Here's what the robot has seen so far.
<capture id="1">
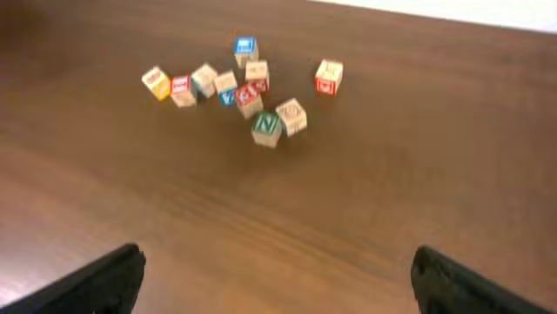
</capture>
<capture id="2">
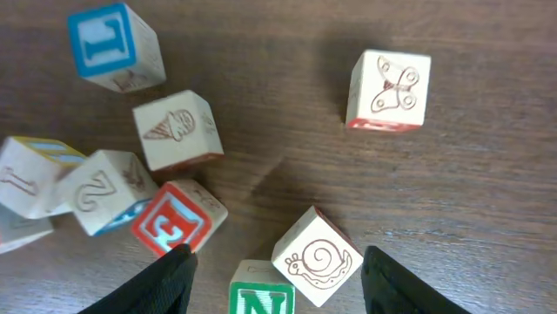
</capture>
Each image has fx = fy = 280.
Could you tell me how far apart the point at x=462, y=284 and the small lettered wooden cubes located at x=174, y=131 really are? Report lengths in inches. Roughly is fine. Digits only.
7
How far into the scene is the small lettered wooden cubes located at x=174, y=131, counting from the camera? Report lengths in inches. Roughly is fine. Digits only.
5
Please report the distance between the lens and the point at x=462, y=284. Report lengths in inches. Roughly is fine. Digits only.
6
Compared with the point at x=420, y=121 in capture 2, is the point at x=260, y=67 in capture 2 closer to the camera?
no
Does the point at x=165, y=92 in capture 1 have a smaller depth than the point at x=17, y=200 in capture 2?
no
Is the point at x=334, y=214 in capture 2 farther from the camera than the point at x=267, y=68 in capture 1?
no
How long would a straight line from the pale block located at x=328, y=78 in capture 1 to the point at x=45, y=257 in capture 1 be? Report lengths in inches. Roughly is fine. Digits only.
17
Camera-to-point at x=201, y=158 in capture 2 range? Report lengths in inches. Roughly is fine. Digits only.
5
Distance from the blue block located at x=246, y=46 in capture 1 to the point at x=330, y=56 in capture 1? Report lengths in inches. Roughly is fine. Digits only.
5
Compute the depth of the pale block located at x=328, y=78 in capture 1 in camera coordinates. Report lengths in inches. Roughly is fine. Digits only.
15
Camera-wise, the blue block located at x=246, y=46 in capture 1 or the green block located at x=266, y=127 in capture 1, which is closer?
green block
